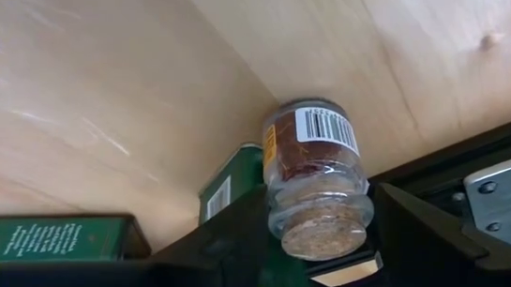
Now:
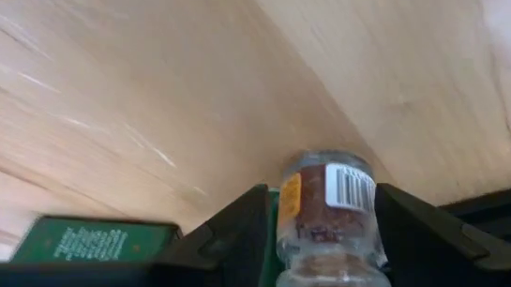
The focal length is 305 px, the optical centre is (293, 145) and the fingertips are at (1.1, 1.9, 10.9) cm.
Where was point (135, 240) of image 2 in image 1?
[90, 232]
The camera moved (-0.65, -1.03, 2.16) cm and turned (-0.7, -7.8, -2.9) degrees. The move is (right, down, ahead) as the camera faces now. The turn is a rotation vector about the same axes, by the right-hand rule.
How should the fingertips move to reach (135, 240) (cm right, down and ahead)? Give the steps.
Same point in image 1: (90, 232)
Lens distortion: small
Without the rotation = (90, 232) rotated by (0.7, 7.8, 2.9) degrees = (142, 213)
Shift in y = 213 - 240 = -27 px
Pixels from centre = 213 - 145 = 68 px
Depth = (focal length * move down - pixels from centre * move ahead) / shift = (305 * (-1.03) - 68 * 2.16) / (-27) = (-314.15 - 146.88) / (-27) = -461.03 / (-27) = 17.1 cm
Right of the camera = (x - centre x) * depth / focal length = (135 - 293) * 17.1 / 305 = -8.9 cm
Down from the camera = (y - centre y) * depth / focal length = (240 - 145) * 17.1 / 305 = 5.3 cm
Offset = (right, down, depth) - fingertips = (-8.9, 5.3, 17.1) - (1.1, 1.9, 10.9) = (-10.0, 3.4, 6.2) cm
Is that point where the fingertips would close? no
